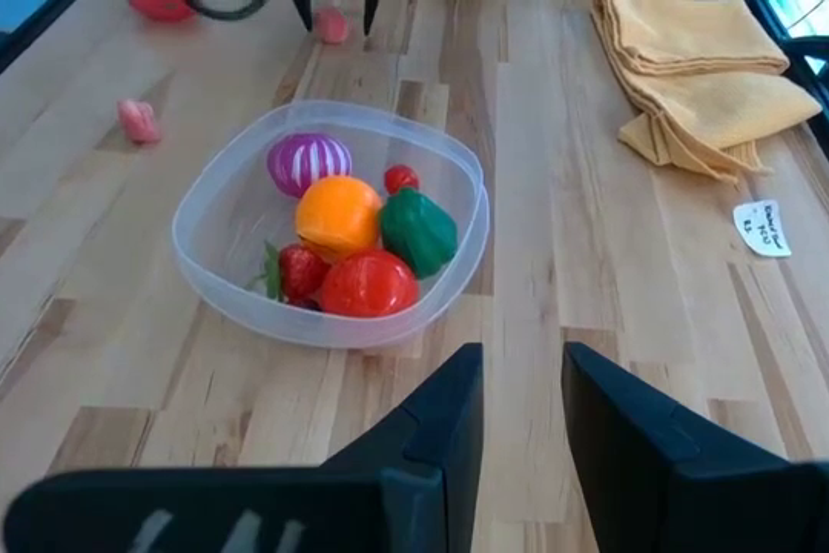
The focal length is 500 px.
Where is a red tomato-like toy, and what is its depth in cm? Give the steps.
Location: (369, 284)
Edges: (324, 283), (416, 283)
Span in the image = 416 - 324 = 92 px
Real span: about 5.2 cm
Depth = focal length * real span / span in the image = 500 * 5.2 / 92 = 28.3 cm
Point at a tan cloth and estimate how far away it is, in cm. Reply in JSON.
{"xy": [696, 59], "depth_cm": 51.0}
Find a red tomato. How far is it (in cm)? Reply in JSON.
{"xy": [402, 174], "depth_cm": 34.2}
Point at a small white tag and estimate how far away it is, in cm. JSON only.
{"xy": [757, 214], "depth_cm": 41.0}
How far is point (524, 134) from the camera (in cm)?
43.1
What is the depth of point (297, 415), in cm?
27.1
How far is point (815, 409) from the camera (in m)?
0.314
